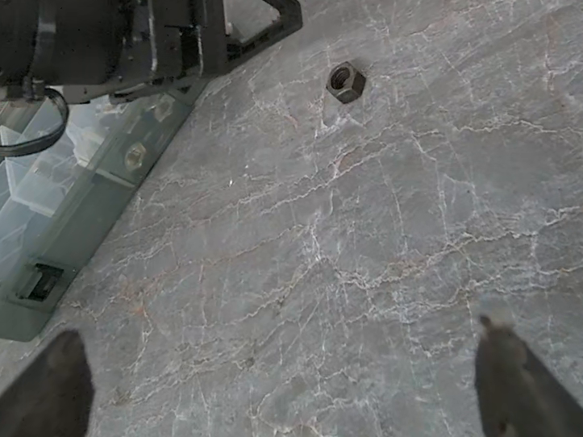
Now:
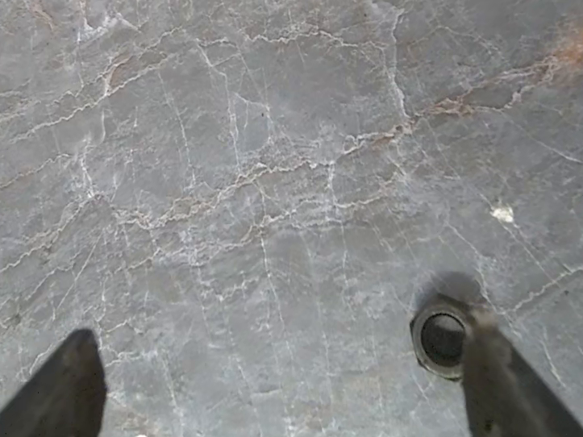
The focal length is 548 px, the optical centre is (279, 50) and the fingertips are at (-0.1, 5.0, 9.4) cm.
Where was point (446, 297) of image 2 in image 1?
out of view
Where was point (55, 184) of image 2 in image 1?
[290, 249]
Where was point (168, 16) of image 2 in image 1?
[388, 115]
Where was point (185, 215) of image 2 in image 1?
[398, 277]
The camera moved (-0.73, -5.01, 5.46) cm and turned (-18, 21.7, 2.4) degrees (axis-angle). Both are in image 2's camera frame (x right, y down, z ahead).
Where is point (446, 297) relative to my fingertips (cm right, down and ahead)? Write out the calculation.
In image 1: out of view, so can't triangulate
Estimated depth ≈ 18.6 cm
Right of the camera ≈ 5.7 cm
Down from the camera ≈ 7.9 cm
Offset = (right, down, depth) - fingertips = (5.7, 7.9, 18.6) - (-0.1, 5.0, 9.4) = (5.8, 2.9, 9.2) cm
Between the fingers? no
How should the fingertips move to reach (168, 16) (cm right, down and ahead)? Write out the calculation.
In image 1: (388, 115)
Lens distortion: small, but non-square pixels can throw off triangulation
Estimated depth ≈ 25.3 cm
Right of the camera = (x - centre x) * depth / focal length = (168 - 279) * 25.3 / 548 = -5.1 cm
Down from the camera = (y - centre y) * depth / focal length = (16 - 50) * 25.3 / 548 = -1.6 cm
Offset = (right, down, depth) - fingertips = (-5.1, -1.6, 25.3) - (-0.1, 5.0, 9.4) = (-5.0, -6.6, 15.9) cm
Between the fingers? no
